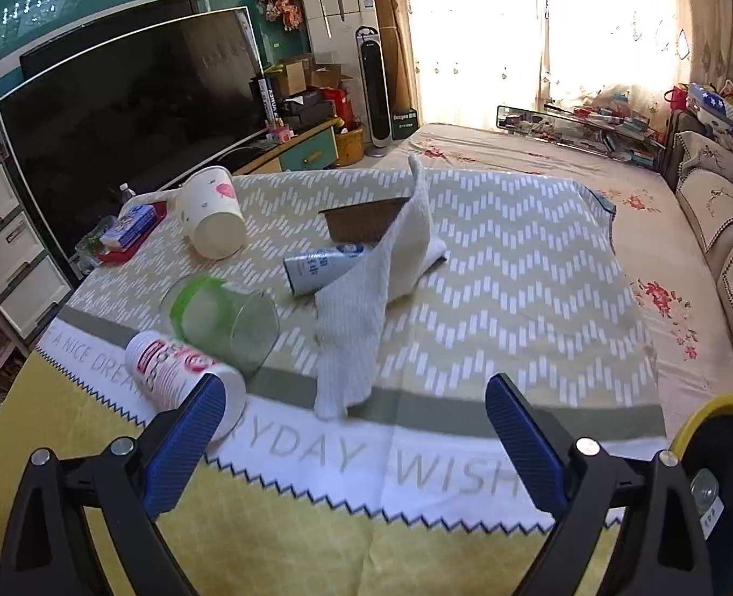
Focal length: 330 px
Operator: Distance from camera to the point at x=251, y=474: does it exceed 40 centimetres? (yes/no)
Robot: no
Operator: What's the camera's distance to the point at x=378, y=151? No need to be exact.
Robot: ~228 centimetres
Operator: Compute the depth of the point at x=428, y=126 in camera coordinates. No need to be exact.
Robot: ~222 centimetres
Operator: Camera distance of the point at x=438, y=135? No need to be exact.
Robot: ~203 centimetres
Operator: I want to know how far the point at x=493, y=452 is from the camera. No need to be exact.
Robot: ~16 centimetres
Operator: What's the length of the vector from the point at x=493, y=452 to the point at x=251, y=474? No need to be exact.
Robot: ~13 centimetres
